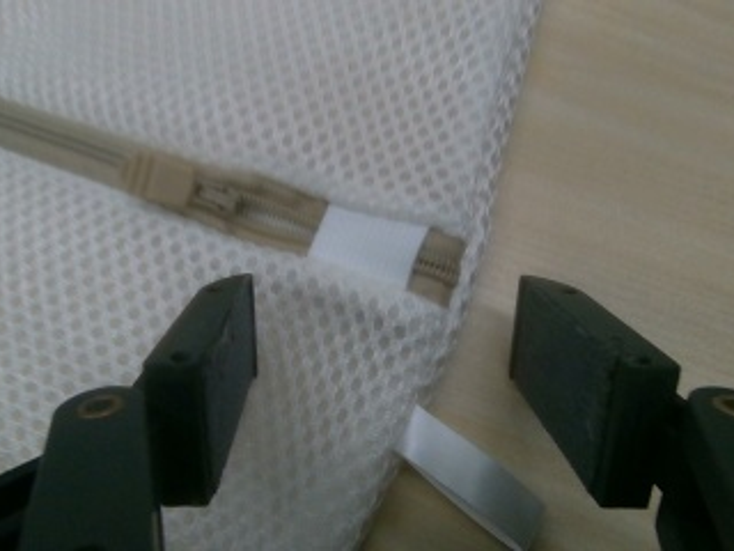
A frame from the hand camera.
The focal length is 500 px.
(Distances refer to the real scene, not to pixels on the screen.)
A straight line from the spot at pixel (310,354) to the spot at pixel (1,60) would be 11.7 cm long.
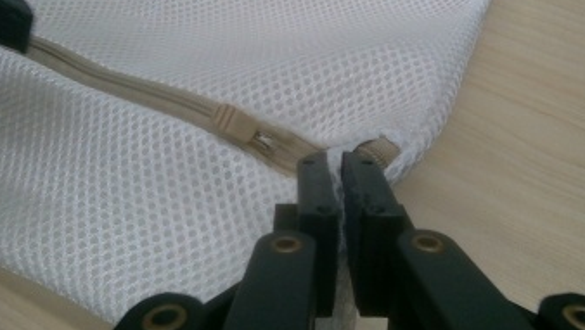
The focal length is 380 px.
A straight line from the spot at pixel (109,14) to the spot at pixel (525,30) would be 24.5 cm long.
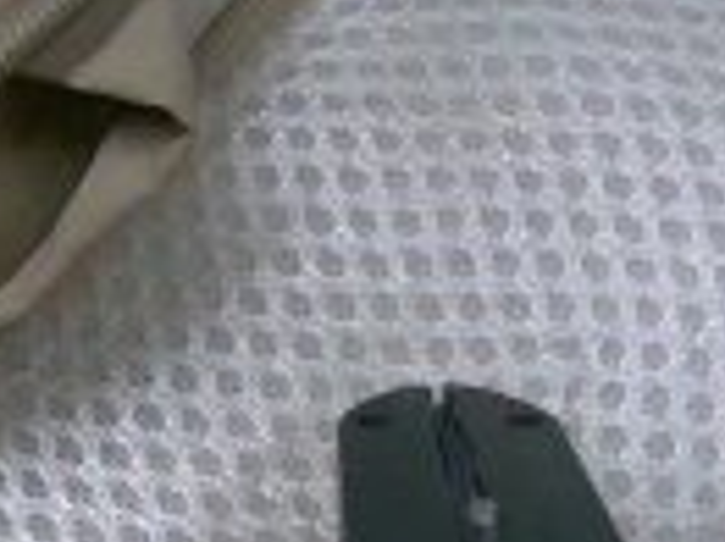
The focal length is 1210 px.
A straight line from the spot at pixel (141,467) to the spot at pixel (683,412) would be 5.5 cm long.
